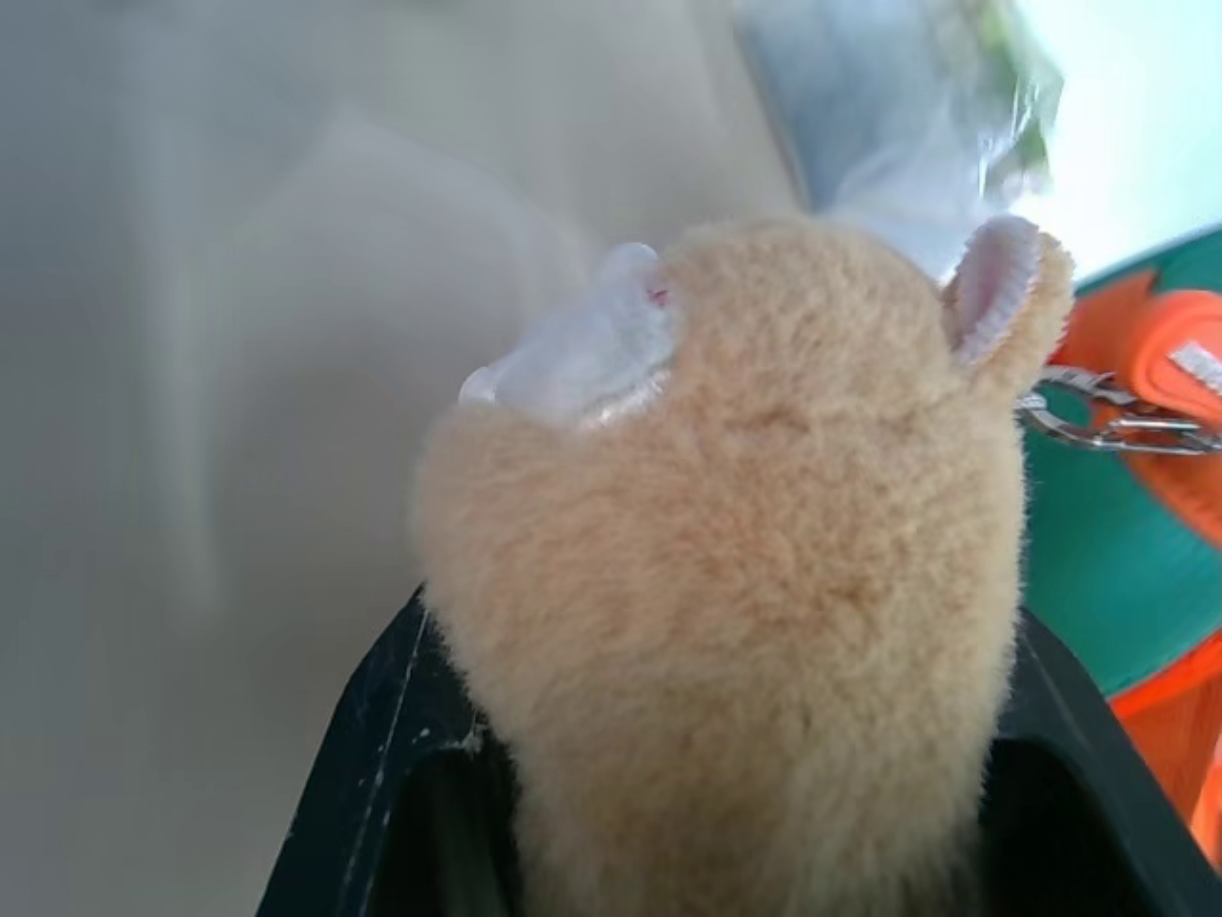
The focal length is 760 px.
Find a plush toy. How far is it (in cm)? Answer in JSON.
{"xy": [766, 631], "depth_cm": 5.7}
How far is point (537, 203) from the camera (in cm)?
20.3
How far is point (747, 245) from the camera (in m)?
0.070
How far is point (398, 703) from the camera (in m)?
0.064
